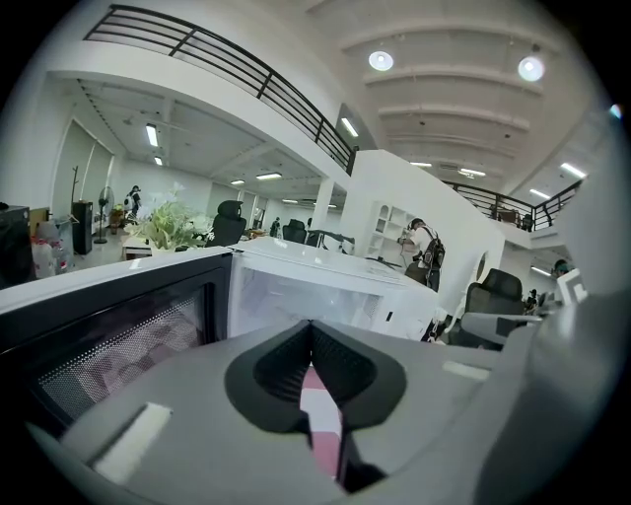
Of the surface at (357, 301) and the surface at (340, 244), the one with the larger depth is the surface at (340, 244).
Comparing the surface at (384, 355) and the surface at (226, 333), the smaller distance from the camera belongs to the surface at (384, 355).
The surface at (250, 355) lies at roughly 0.062 metres from the camera.
Along the camera's viewing axis, the surface at (375, 327) is 0.277 metres out.
Measured point to point, the surface at (222, 332) and the surface at (384, 355) are 0.281 metres apart.
Going straight from the surface at (357, 301) to the surface at (250, 355) covers 0.295 metres.
